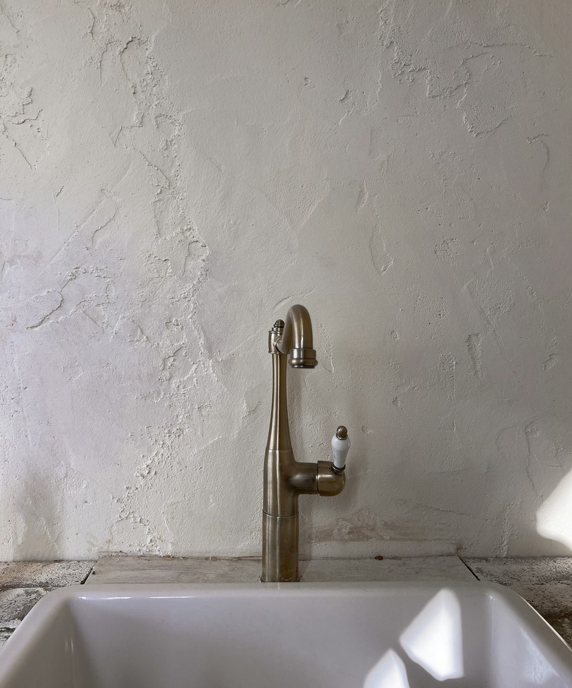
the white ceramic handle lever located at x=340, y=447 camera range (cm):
88
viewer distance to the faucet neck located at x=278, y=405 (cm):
92
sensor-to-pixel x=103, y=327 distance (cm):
99
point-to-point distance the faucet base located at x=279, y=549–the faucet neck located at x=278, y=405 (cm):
17
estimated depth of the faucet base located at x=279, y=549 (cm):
92
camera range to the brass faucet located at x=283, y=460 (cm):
92
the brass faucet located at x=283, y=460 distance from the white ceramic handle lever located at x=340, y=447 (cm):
8
